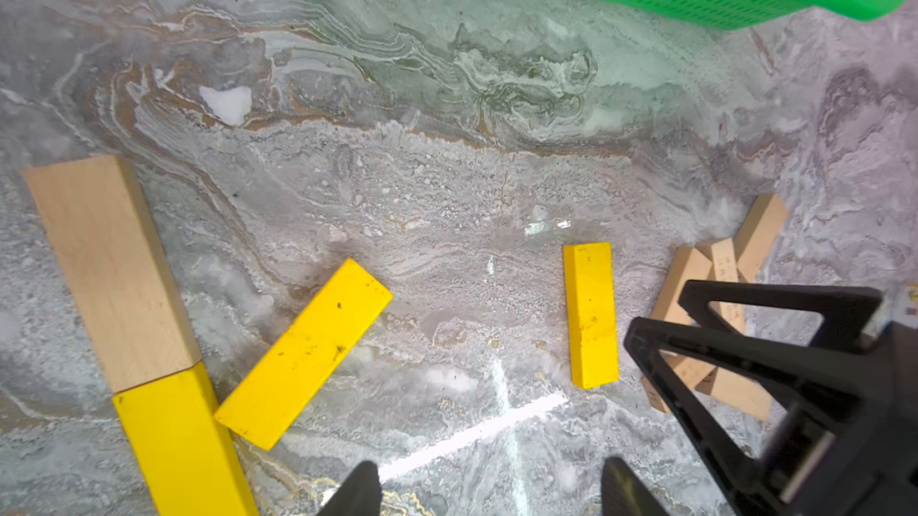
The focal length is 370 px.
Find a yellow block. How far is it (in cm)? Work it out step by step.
Position in the image: (279, 387)
Endpoints: (281, 336), (328, 377)
Apparent size = sqrt((328 - 281)^2 + (377 - 336)^2) = 62 px
True size ≈ 2.9 cm
Distance from the camera = focal length * true size / apparent size = 370 * 2.9 / 62 = 17.3 cm
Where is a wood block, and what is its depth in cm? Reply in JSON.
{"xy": [86, 195], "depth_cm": 15.1}
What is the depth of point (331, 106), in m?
0.20
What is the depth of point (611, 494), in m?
0.09
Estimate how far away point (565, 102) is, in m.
0.25
